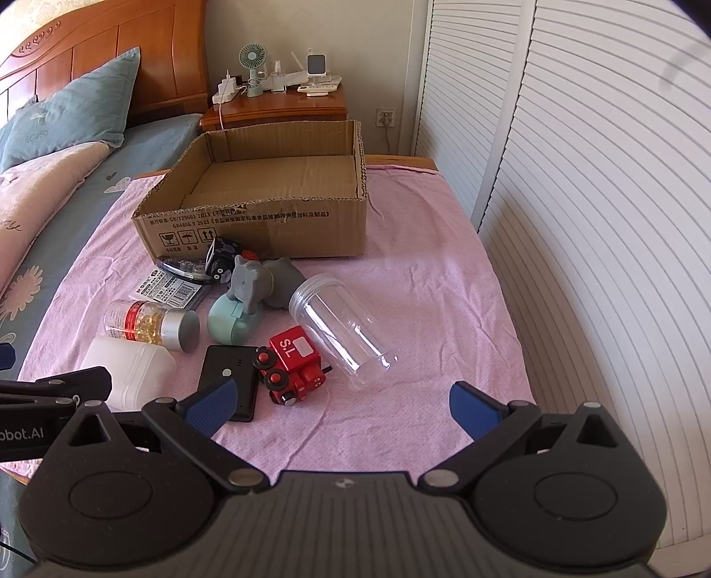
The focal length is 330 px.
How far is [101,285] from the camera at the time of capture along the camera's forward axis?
0.336m

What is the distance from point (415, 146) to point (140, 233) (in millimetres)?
1310

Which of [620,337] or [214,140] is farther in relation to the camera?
[214,140]

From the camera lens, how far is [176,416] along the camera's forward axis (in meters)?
0.078

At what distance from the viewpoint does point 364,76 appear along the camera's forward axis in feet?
3.744

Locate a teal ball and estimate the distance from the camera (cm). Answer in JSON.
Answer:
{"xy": [232, 320], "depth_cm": 27.9}

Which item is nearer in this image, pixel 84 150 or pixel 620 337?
pixel 620 337

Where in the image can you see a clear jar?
(341, 328)

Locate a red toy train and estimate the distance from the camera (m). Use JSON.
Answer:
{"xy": [293, 365], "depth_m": 0.246}

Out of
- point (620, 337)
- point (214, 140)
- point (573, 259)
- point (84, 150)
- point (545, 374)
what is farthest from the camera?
point (84, 150)

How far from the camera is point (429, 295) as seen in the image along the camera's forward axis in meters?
0.327

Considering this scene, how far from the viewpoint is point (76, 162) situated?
649mm

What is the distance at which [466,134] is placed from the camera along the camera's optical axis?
2.700 ft

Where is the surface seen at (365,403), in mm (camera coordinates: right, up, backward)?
(16, -78, -254)

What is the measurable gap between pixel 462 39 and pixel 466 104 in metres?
0.222

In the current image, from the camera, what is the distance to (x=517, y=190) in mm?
561

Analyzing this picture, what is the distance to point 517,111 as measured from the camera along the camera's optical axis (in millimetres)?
503

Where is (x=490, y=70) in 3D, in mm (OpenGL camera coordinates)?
(359, 576, -604)

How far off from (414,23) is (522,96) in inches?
33.74

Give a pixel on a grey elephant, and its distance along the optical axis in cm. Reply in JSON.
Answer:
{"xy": [262, 280], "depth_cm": 26.8}

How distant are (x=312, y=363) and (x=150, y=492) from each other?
0.686 feet
